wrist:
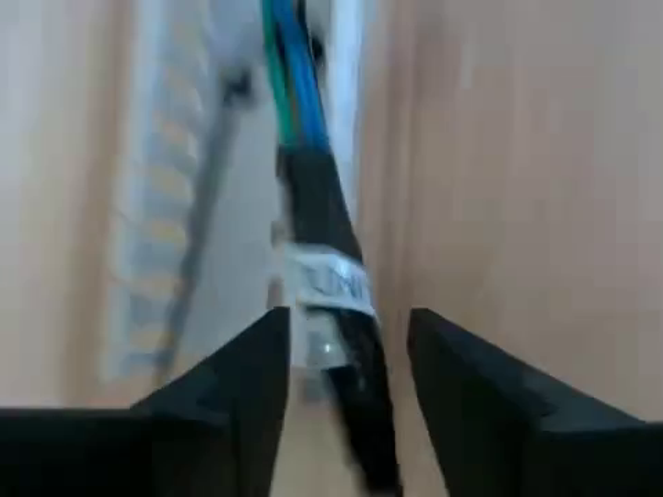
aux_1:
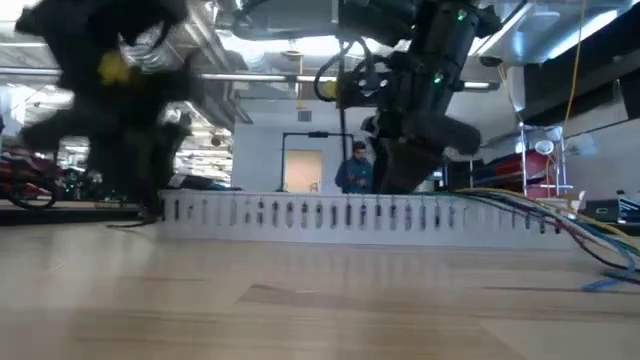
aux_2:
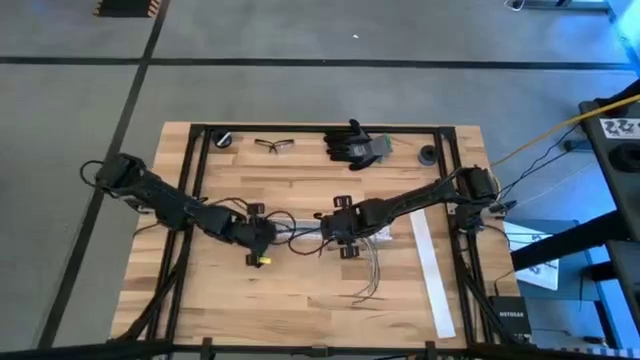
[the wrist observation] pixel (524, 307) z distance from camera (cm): 13.4
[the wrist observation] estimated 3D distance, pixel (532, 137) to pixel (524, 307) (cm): 5.2
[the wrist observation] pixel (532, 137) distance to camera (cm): 13.9
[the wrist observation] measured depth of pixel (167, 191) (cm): 15.9
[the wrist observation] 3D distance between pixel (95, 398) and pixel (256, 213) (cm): 8.9
